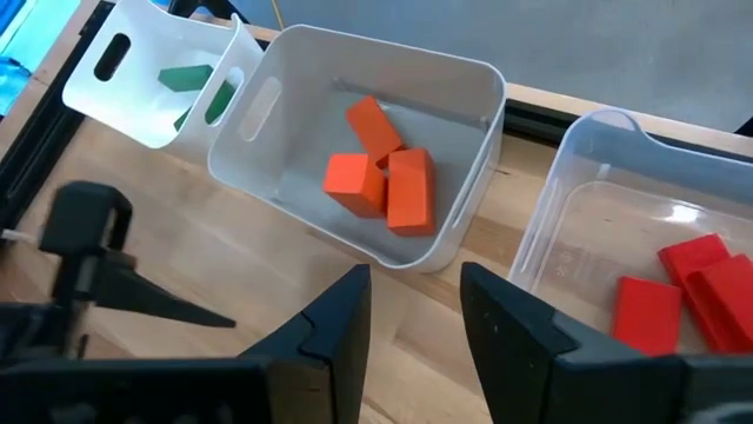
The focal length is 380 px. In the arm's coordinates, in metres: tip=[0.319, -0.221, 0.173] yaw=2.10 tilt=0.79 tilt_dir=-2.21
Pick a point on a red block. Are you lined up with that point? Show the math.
Red block: pixel (650, 299)
Where the gripper would land if lowered vertically: (493, 324)
Error right in the picture ≈ 0.094 m
Error up in the picture ≈ 0.011 m
Picture right, in the arm's axes = (cos(yaw), sin(yaw)) = (cos(2.10), sin(2.10)) = (-0.505, 0.863)
Picture up, in the arm's axes = (-sin(yaw), cos(yaw)) = (-0.863, -0.505)
Move = error right × picture right + error up × picture up = 0.094 × (-0.505, 0.863) + 0.011 × (-0.863, -0.505) = (-0.057, 0.076) m
New position = tip + move = (0.319, -0.221) + (-0.057, 0.076) = (0.262, -0.145) m
Distance to move = √((-0.057)² + 0.076²) = 0.095 m
Lined up (within 0.02 m)? 0.095 ≥ 0.02, so no
